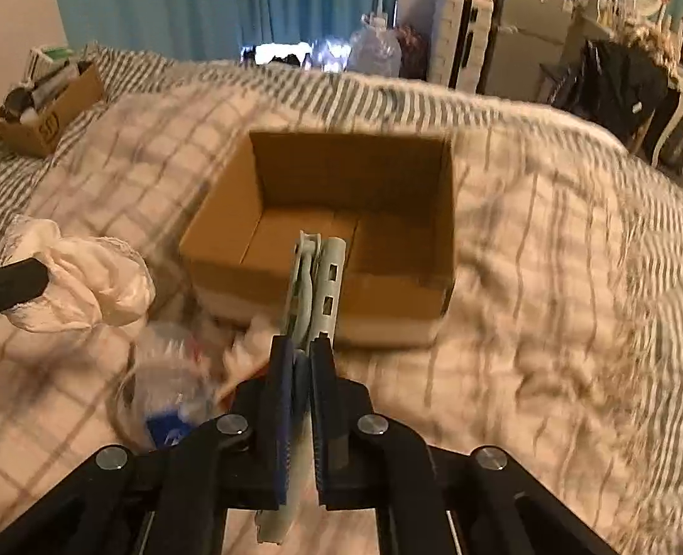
How far does point column 498, row 158 lie from the point of view of this shot? (Unit: centimeters)
=> 47.2 cm
Point column 282, row 371 and point column 298, row 88: distance? (Unit: centimeters)
=> 58.9 cm
Farther one, the box at column 237, row 244 or the pale green plastic clamp at column 315, row 288?
=> the box
From where the camera is, is point column 298, row 88 the more distant one compared to the blue pack at column 167, row 430?
=> yes
Judging from the image, how far is the blue pack at column 167, row 430 from point column 302, row 103? (Unit: centimeters)
=> 50.2 cm
